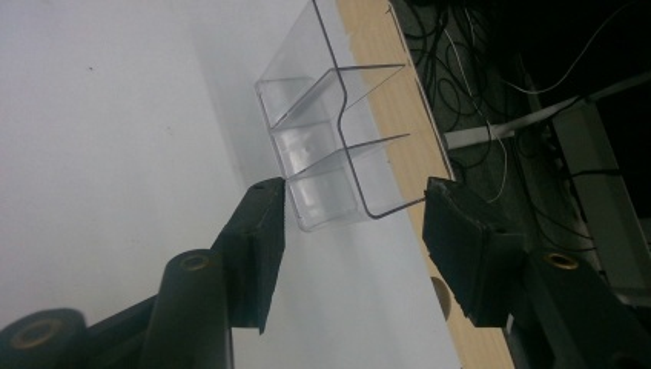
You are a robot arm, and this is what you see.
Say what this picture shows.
A robot gripper's dark fingers are spread in front of a clear plastic holder with compartments near the edge of a table.
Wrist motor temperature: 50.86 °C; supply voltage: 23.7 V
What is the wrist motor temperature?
The wrist motor temperature is 50.86 °C.
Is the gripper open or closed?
It is open.
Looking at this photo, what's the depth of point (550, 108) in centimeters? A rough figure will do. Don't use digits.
One hundred twenty-nine centimetres
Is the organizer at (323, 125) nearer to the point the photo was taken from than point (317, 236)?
Yes
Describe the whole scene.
A clear plastic holder with dividers sits at the edge of a table with a white surface and a light wood-coloured strip. Two dark gripper fingers reach in from the bottom of the view. Beyond the table edge, black and white cables lie tangled on a dark floor.
